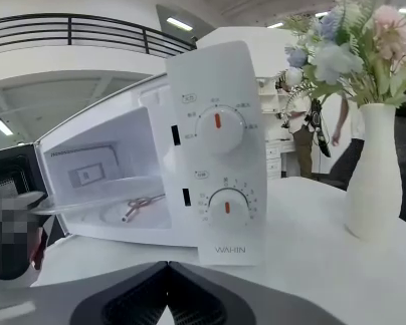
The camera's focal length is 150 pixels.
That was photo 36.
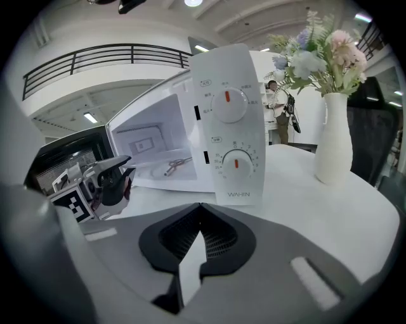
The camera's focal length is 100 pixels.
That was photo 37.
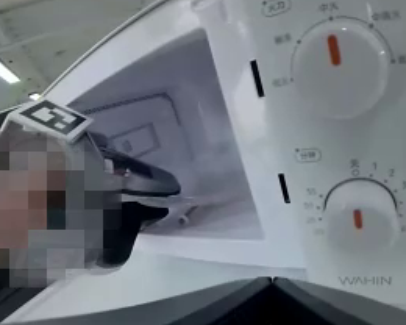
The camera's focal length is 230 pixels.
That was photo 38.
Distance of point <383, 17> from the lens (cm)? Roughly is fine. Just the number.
6
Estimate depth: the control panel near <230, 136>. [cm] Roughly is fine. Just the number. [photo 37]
11
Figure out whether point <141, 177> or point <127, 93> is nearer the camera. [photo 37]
point <141, 177>
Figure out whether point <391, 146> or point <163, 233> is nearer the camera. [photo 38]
point <391, 146>
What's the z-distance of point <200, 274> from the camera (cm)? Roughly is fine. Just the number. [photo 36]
8
